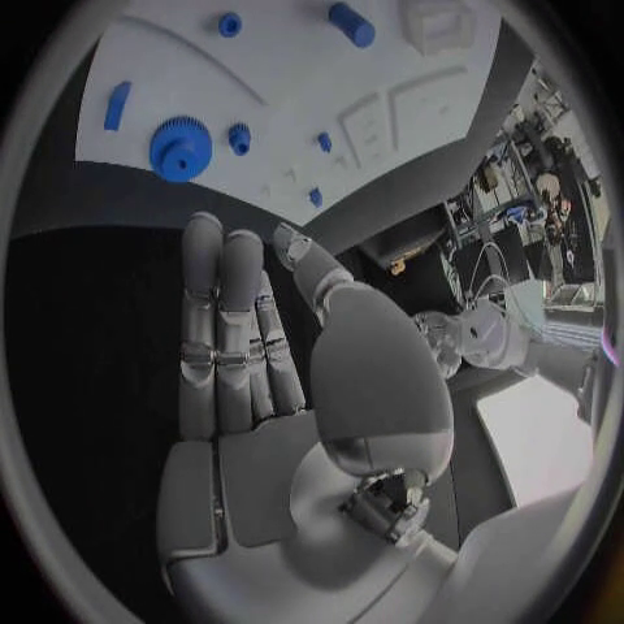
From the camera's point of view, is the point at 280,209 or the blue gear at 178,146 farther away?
the point at 280,209

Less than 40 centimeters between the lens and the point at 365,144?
yes

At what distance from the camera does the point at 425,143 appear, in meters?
about 0.197 meters

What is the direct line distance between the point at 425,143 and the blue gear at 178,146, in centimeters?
about 33.8 centimeters

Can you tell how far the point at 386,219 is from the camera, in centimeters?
about 50.8 centimeters

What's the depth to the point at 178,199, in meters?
about 0.170 meters

